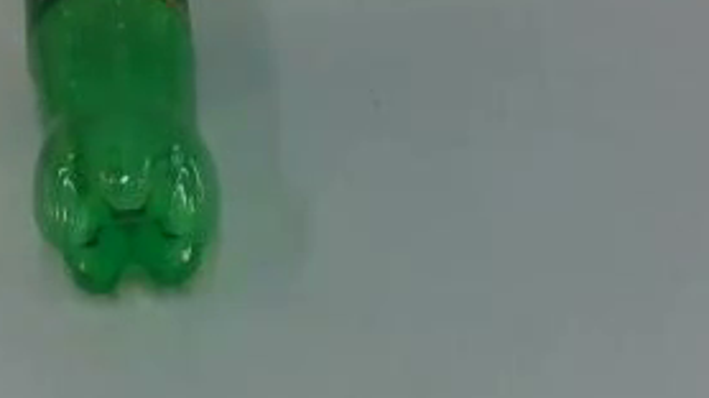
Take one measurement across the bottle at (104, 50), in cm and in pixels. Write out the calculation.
Physical size: about 5.8 cm
Endpoints: (28, 54), (191, 46)
Size in pixels = sqrt((191 - 28)^2 + (54 - 46)^2) = 163 px
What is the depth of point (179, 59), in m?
0.537
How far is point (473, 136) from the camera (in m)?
0.570
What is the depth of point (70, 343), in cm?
51.3
